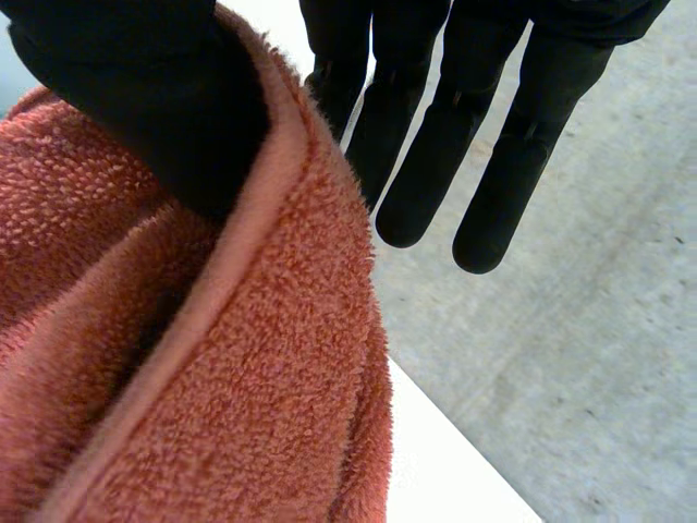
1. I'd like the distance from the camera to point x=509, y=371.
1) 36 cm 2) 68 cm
2)
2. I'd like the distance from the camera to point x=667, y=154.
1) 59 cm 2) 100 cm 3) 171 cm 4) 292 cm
1)
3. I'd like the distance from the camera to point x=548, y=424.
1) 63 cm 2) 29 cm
1)
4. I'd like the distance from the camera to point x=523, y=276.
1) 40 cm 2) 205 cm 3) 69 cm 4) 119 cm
3)
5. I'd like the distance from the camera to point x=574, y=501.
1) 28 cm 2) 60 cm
2)
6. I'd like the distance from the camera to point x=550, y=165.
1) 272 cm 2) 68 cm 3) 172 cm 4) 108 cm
2)
